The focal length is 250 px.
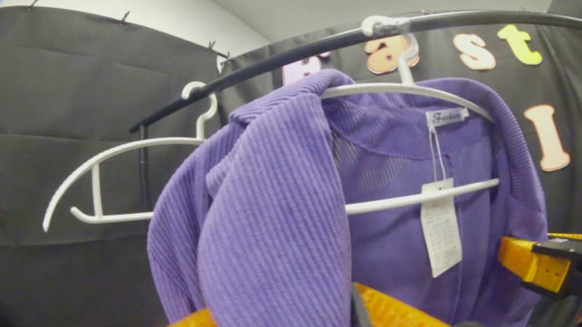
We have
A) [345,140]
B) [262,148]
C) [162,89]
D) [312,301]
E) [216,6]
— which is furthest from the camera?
[216,6]

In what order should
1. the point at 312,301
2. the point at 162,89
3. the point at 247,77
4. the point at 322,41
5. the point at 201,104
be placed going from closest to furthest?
the point at 312,301
the point at 322,41
the point at 247,77
the point at 162,89
the point at 201,104

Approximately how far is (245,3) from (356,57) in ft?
6.897

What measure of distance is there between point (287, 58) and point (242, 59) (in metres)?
1.262

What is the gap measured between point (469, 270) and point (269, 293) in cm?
22.1

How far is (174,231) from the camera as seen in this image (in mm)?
128

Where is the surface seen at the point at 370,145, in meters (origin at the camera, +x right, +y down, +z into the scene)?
(0.064, -0.016, 0.190)

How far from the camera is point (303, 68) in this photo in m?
1.139

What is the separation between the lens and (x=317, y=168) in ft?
0.360

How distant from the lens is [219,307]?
0.077 metres

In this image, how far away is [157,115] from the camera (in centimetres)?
38.4

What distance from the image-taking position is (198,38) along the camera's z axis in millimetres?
1690

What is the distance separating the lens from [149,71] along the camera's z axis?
3.155ft

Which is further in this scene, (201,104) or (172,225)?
(201,104)

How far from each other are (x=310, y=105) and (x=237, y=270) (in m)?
0.095

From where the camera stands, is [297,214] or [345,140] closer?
[297,214]

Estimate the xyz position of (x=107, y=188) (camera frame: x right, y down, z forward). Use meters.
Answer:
(-0.670, 0.101, 0.712)

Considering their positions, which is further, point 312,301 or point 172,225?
point 172,225

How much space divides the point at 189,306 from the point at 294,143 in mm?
131

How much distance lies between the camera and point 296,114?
119 millimetres

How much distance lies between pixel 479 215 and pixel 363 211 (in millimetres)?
138

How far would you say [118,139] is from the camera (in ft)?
2.593

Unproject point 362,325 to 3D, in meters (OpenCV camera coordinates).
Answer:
(0.028, 0.073, 0.075)
